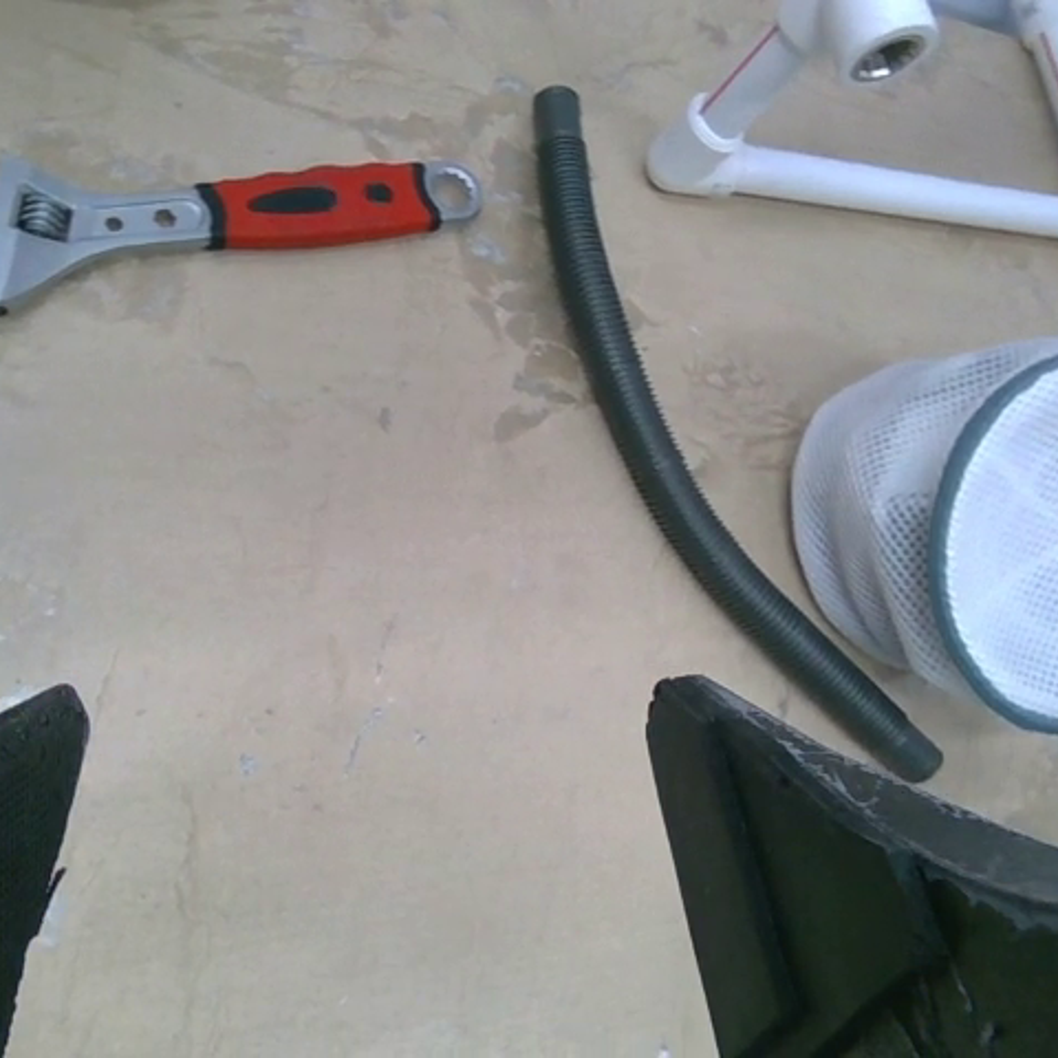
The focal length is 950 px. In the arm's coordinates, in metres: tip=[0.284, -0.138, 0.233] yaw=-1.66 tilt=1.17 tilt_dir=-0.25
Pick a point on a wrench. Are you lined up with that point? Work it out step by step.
Wrench: pixel (56, 225)
Where the gripper would land, going straight down: (188, 777)
Offset right in the picture ≈ -0.070 m
Offset up in the picture ≈ 0.206 m
Picture right, in the arm's axes = (cos(yaw), sin(yaw)) = (cos(-1.66), sin(-1.66)) = (-0.089, -0.996)
Picture up, in the arm's axes = (-sin(yaw), cos(yaw)) = (0.996, -0.089)
Move = offset right × picture right + offset up × picture up = -0.070 × (-0.089, -0.996) + 0.206 × (0.996, -0.089) = (0.211, 0.051) m
Goal = tip + move = (0.284, -0.138) + (0.211, 0.051) = (0.495, -0.087) m
Distance to move = √(0.211² + 0.051²) = 0.217 m
Lined up (within 0.02 m)? 0.217 ≥ 0.02, so no
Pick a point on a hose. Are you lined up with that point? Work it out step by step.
Hose: pixel (737, 585)
Where the gripper would land, going straight down: (188, 777)
Offset right in the picture ≈ 0.239 m
Offset up in the picture ≈ 0.092 m
Picture right, in the arm's axes = (cos(yaw), sin(yaw)) = (cos(-1.66), sin(-1.66)) = (-0.089, -0.996)
Picture up, in the arm's axes = (-sin(yaw), cos(yaw)) = (0.996, -0.089)
Move = offset right × picture right + offset up × picture up = 0.239 × (-0.089, -0.996) + 0.092 × (0.996, -0.089) = (0.070, -0.246) m
Goal = tip + move = (0.284, -0.138) + (0.070, -0.246) = (0.354, -0.384) m
Distance to move = √(0.070² + (-0.246)²) = 0.256 m
Lined up (within 0.02 m)? 0.256 ≥ 0.02, so no
